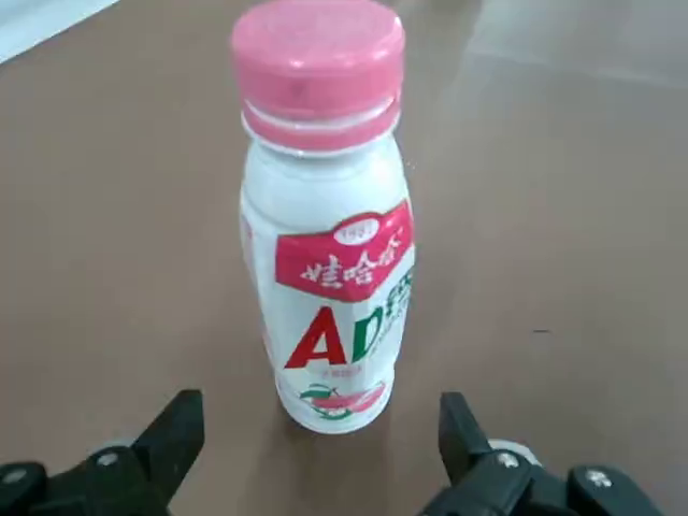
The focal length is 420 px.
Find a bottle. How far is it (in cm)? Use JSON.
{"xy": [328, 244], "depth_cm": 11.5}
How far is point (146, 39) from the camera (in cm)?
53.5
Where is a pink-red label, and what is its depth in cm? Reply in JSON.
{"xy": [342, 263], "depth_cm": 12.0}
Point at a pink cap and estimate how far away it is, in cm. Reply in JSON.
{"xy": [314, 59], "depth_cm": 8.5}
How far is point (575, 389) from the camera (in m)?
0.246
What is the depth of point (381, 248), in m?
0.122
